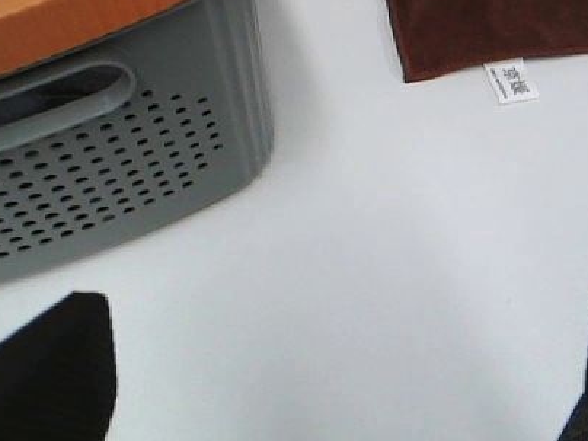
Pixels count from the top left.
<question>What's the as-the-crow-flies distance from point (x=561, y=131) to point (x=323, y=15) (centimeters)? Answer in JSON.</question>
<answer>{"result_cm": 17}</answer>
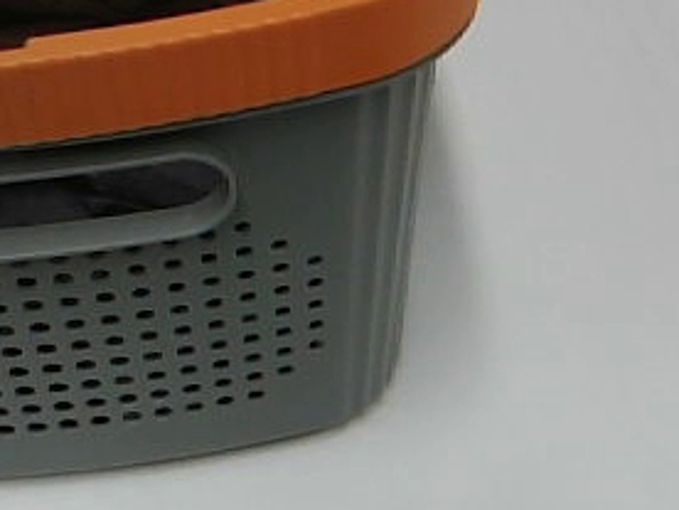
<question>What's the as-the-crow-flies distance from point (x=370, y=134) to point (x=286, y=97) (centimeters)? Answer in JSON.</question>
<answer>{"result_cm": 4}</answer>
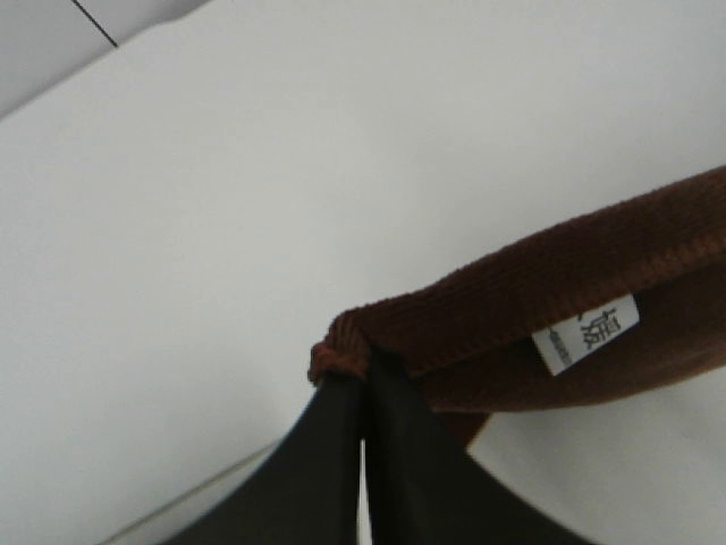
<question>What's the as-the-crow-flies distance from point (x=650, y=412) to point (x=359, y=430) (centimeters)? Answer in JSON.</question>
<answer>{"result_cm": 31}</answer>
